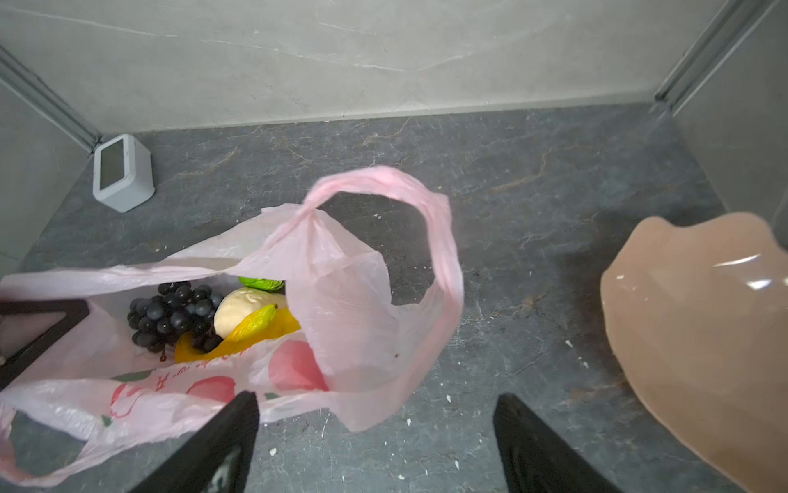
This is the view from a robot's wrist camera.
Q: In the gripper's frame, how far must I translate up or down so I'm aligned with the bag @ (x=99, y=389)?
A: Shift 10.9 centimetres down.
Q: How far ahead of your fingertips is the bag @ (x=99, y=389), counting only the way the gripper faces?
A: About 9.1 centimetres along the axis.
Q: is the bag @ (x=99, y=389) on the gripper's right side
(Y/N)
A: N
